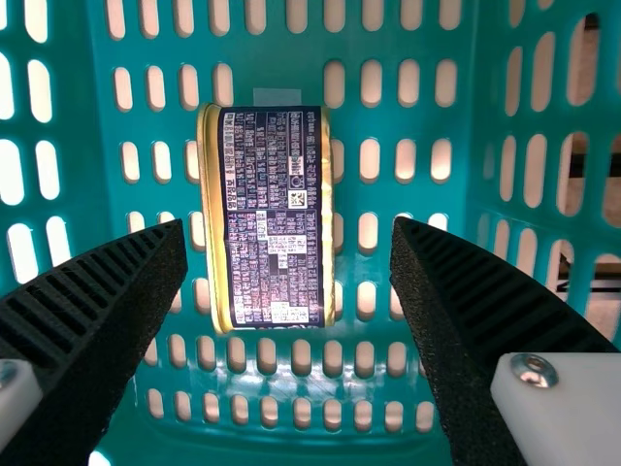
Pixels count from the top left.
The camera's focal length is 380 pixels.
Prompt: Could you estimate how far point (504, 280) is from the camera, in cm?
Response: 9.7 cm

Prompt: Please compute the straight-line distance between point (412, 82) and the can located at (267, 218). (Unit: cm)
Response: 10.2 cm

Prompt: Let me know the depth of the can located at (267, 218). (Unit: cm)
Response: 14.6 cm

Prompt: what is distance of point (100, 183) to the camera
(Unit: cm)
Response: 20.0 cm

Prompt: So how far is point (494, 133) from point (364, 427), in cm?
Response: 18.0 cm

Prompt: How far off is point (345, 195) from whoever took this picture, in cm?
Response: 19.8 cm

